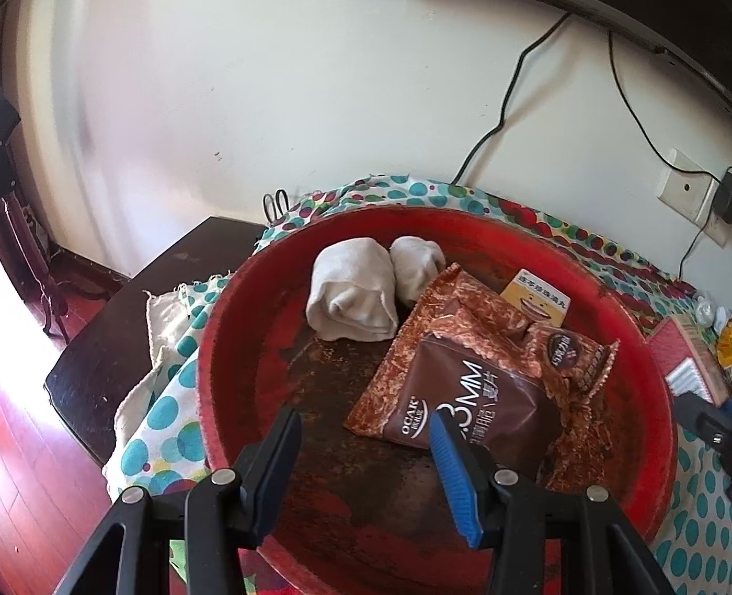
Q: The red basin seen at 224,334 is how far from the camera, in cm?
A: It's about 16.5 cm away.
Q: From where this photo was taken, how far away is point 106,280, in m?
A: Around 1.021 m.
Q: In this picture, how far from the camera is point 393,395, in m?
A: Point 393,395 sits about 0.162 m away.
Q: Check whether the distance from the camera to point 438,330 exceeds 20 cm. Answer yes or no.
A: No
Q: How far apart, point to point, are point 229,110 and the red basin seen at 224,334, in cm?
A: roughly 49.6 cm
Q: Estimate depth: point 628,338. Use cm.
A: It's roughly 20.3 cm from the lens.
